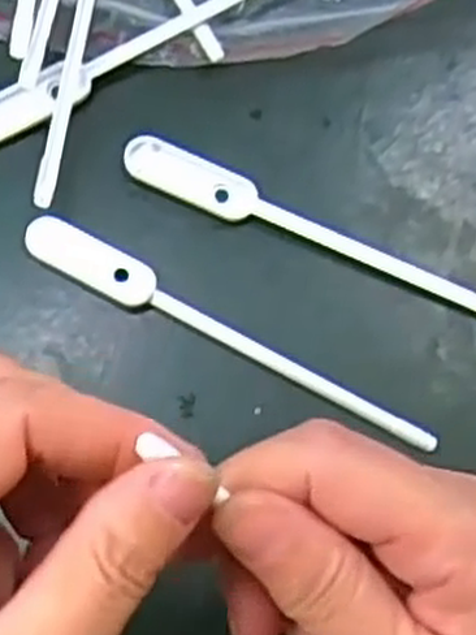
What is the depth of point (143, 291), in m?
0.313
